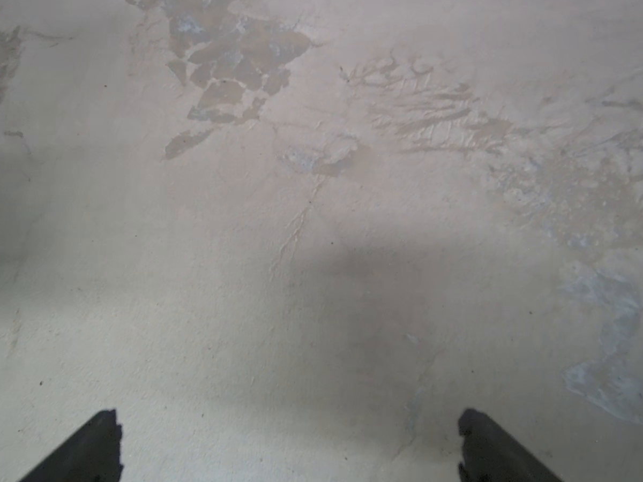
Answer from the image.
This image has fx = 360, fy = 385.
Q: which is deeper the surface at (x=215, y=70) or the surface at (x=511, y=137)
A: the surface at (x=215, y=70)
Q: Looking at this photo, what's the depth of the surface at (x=197, y=93)? No need to be exact.
A: roughly 232 mm
Q: How far does the camera sit from the surface at (x=189, y=355)? No need to be exact.
A: roughly 187 mm
